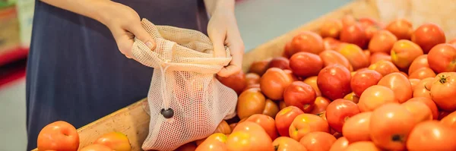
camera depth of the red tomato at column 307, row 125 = 46 inches
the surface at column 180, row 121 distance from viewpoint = 48 inches
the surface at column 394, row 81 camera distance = 46 inches
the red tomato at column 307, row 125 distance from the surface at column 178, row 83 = 9 inches
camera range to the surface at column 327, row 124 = 46 inches
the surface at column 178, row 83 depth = 47 inches
